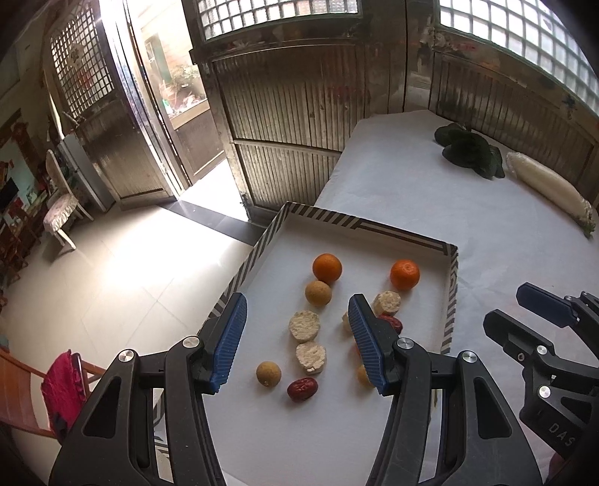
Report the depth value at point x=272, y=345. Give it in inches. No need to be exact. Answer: 9 in.
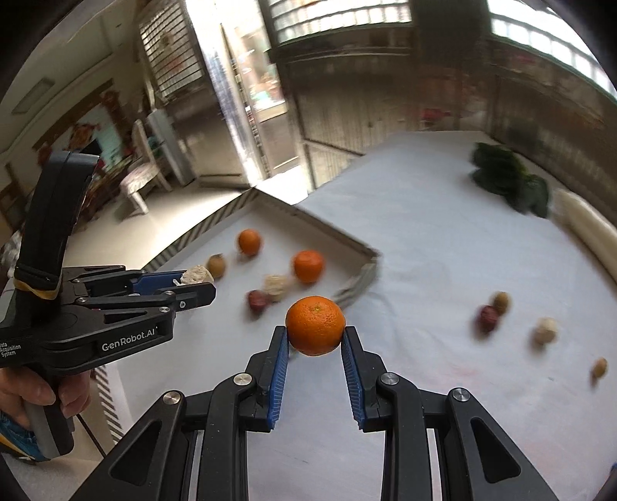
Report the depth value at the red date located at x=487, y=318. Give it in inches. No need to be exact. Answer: 7 in.
